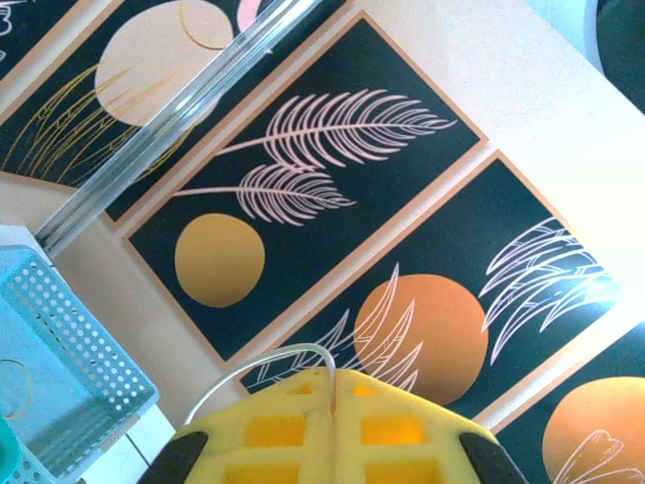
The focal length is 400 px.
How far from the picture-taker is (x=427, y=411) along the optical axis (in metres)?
0.071

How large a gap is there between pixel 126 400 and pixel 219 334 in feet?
0.664

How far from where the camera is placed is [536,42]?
2.181ft

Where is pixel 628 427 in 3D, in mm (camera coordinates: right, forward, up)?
(496, 636, -294)

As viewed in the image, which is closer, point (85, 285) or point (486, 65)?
point (486, 65)

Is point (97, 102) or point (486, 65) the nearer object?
point (97, 102)

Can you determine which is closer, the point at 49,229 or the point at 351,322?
the point at 351,322

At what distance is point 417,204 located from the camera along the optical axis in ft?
2.280

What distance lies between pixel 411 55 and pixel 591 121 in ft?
1.038

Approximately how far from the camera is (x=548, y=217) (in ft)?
2.161

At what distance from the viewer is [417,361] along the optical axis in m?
0.692

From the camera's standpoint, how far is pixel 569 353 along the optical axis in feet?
2.137

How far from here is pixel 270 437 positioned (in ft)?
0.241

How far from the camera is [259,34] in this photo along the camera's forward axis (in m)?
0.716

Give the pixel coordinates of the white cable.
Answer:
(264, 358)

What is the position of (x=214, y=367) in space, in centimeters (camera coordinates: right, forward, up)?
(-20.0, 74.8, -23.2)

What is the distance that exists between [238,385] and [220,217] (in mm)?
316

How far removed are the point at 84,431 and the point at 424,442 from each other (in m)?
0.603
